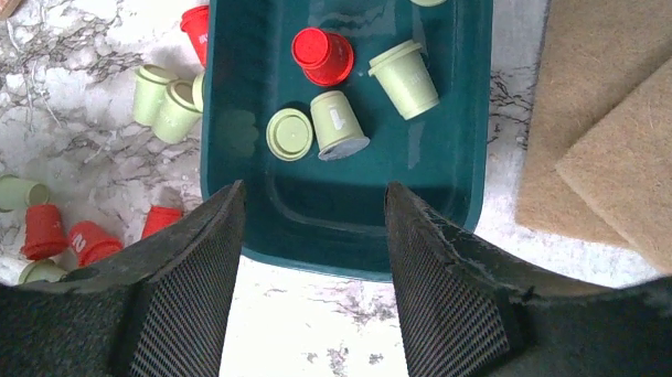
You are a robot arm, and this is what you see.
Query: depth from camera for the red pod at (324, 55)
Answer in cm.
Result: ~26.2 cm
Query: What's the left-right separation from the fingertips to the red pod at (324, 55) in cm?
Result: 0.8 cm right
